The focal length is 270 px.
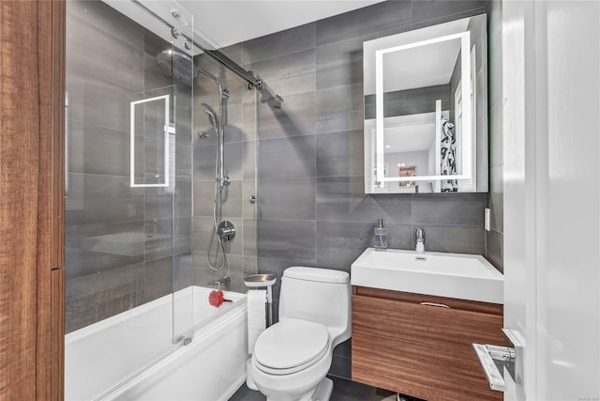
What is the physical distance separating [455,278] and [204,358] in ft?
4.28

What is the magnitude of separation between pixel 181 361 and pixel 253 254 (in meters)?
0.87

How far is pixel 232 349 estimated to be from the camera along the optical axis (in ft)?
5.35

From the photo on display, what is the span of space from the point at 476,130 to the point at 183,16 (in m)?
1.67

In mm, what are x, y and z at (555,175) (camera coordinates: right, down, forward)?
(310, -31, 324)

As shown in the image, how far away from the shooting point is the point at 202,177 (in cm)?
196

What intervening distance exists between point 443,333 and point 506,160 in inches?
39.1

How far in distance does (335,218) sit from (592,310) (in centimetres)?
155

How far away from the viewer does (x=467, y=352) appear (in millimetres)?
1150

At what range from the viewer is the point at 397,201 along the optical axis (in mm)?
1667

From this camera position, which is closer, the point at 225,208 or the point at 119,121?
the point at 119,121

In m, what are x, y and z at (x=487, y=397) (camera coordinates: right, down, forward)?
(0.78, 0.82, 1.12)

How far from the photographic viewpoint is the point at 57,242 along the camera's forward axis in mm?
358

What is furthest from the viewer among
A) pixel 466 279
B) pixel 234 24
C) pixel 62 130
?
pixel 234 24

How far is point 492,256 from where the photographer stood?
1357 mm

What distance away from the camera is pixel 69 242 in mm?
1272

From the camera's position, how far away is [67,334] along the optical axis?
1.30 metres

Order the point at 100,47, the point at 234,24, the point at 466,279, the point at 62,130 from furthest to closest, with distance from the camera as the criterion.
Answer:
the point at 234,24
the point at 100,47
the point at 466,279
the point at 62,130

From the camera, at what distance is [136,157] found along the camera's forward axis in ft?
4.75

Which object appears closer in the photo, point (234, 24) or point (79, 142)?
point (79, 142)

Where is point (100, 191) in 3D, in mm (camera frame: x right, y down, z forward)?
(-1019, -48, 1368)

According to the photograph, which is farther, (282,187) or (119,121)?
(282,187)

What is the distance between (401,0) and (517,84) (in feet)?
5.34
